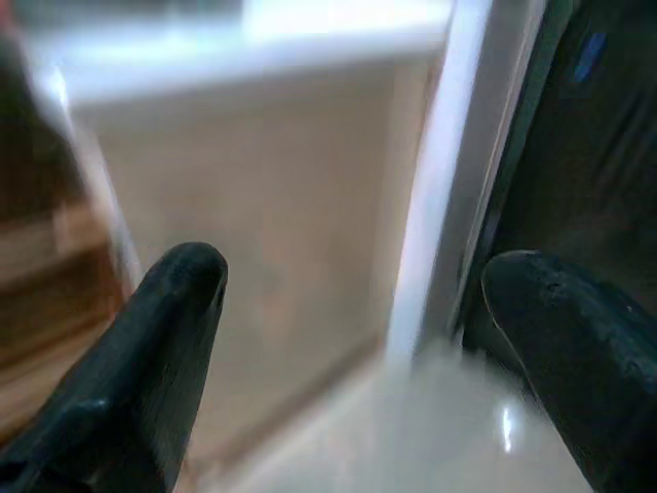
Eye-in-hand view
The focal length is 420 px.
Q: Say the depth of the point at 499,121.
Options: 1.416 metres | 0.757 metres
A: 0.757 metres
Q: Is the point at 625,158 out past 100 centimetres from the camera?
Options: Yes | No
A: No
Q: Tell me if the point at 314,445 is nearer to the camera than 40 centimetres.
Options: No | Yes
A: No
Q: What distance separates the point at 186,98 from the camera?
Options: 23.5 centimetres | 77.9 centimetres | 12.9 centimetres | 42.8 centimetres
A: 42.8 centimetres
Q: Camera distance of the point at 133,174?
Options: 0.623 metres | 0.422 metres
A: 0.422 metres
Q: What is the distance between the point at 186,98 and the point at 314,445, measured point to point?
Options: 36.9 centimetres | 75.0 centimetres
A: 75.0 centimetres
